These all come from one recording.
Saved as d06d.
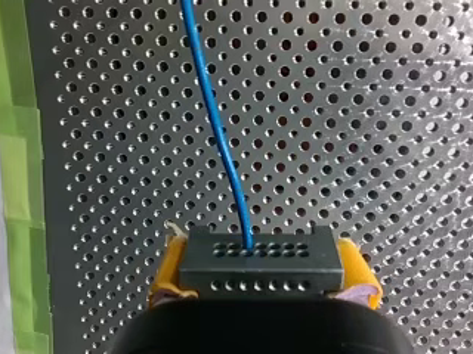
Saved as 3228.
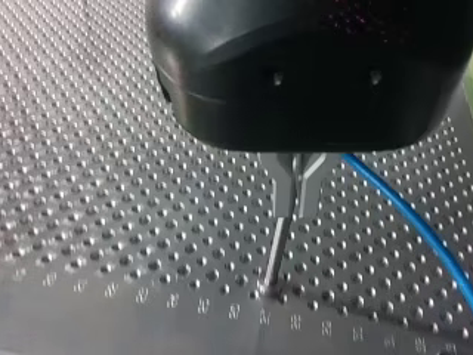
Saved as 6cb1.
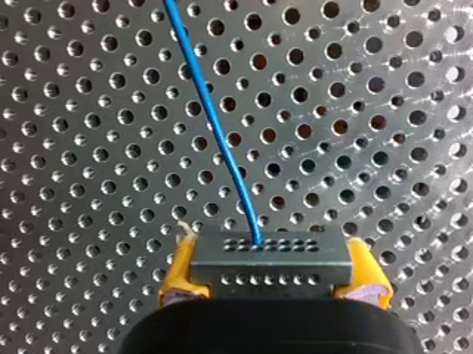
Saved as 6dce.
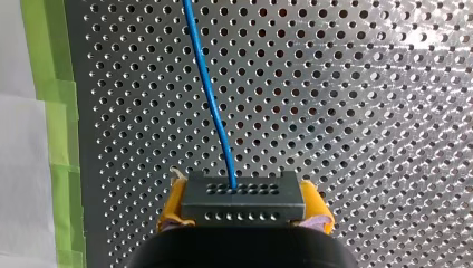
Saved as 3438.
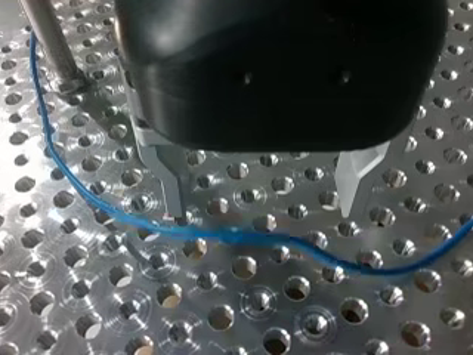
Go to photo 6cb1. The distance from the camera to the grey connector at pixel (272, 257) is 11.1 cm.
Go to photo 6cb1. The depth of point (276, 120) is 24.7 cm.
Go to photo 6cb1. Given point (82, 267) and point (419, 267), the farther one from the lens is point (82, 267).
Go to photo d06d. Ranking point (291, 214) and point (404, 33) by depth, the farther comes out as point (291, 214).
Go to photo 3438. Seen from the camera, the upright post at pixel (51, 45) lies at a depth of 20.2 cm.
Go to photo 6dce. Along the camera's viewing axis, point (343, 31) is 34.3 cm out.
